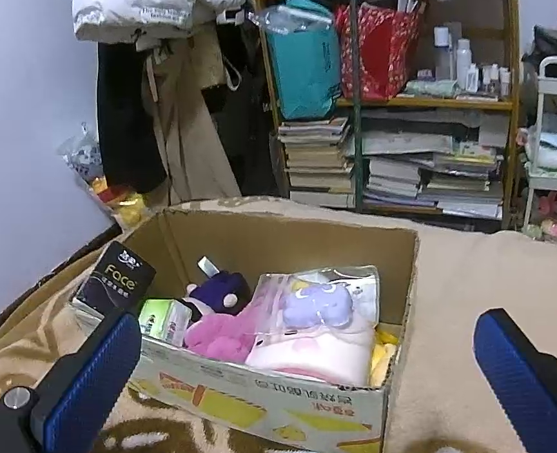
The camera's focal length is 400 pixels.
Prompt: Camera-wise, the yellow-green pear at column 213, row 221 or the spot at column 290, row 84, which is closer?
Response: I can't see the yellow-green pear here.

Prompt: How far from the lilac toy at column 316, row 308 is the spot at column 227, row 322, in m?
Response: 0.099 m

